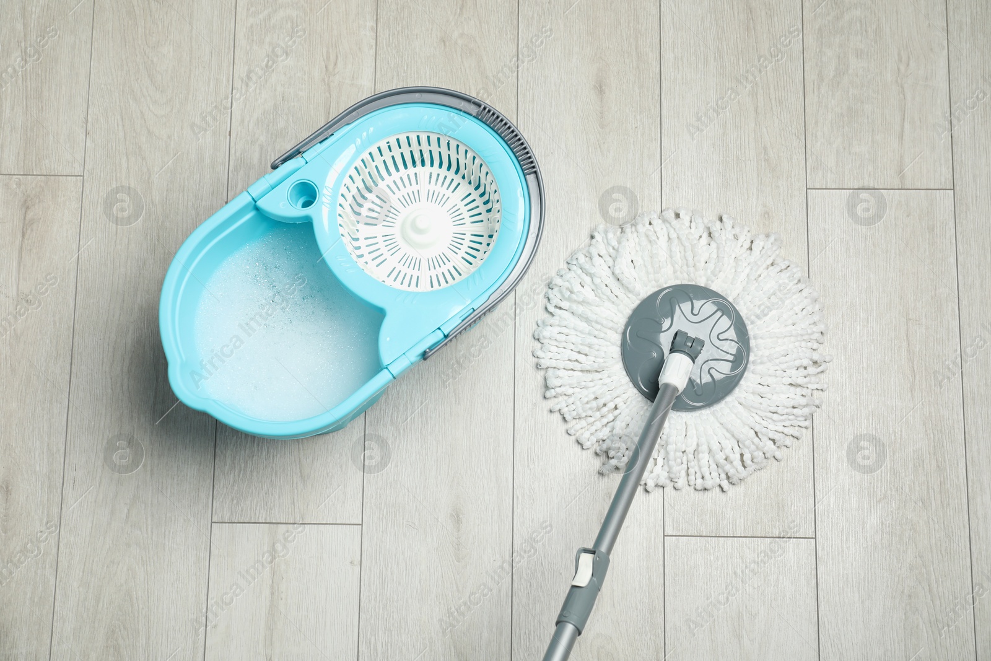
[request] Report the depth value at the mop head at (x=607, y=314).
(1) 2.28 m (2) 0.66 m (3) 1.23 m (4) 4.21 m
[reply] 3
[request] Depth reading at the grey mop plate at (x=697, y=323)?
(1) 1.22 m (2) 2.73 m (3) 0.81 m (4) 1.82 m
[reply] 1
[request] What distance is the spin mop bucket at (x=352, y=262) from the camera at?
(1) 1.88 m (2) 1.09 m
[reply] 2
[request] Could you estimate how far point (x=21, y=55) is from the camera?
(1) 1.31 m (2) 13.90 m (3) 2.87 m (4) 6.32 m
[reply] 1
